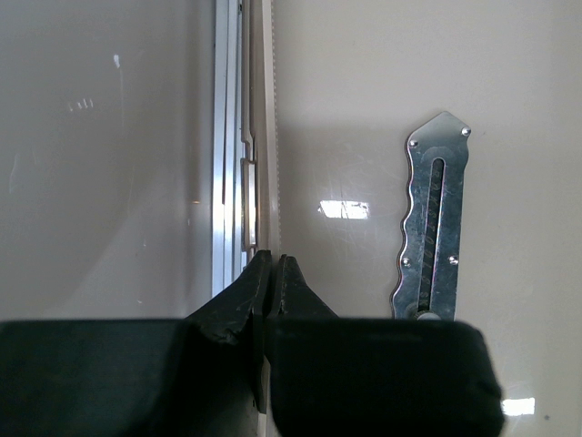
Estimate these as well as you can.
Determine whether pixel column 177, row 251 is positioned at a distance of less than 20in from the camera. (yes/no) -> yes
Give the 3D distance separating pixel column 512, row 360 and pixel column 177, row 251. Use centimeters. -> Roughly 24cm.
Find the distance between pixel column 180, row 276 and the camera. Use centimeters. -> About 20cm from the camera.
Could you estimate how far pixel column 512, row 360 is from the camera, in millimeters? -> Somewhere near 248mm.
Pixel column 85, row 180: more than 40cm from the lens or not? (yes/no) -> no
